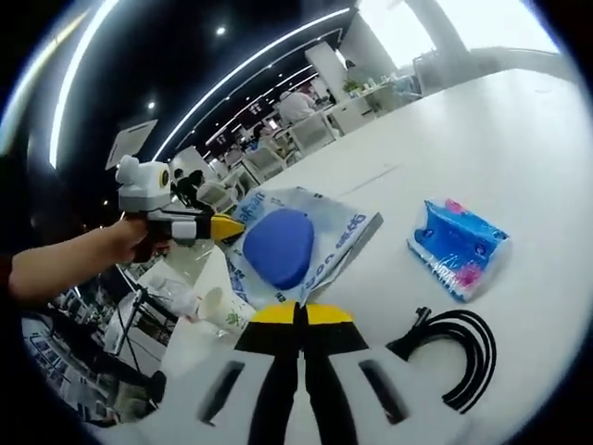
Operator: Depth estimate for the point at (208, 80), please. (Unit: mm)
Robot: The depth is 2960mm.
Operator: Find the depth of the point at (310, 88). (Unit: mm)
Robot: The depth is 4576mm.
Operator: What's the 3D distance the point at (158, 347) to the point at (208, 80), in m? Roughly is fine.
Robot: My estimate is 4.41m.
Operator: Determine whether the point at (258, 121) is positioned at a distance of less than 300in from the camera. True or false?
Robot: true
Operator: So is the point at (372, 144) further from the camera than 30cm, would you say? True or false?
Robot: true
